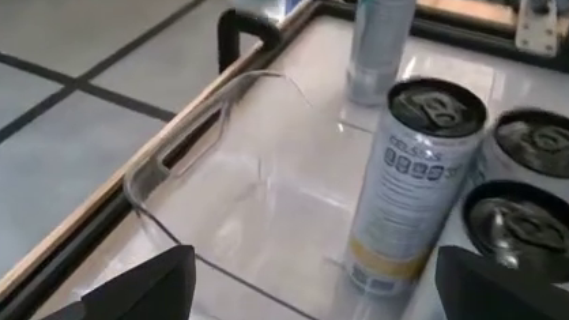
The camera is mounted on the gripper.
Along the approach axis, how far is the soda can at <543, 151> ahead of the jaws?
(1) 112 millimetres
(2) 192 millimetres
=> (1) 112 millimetres
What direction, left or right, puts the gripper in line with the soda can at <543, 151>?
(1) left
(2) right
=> (2) right
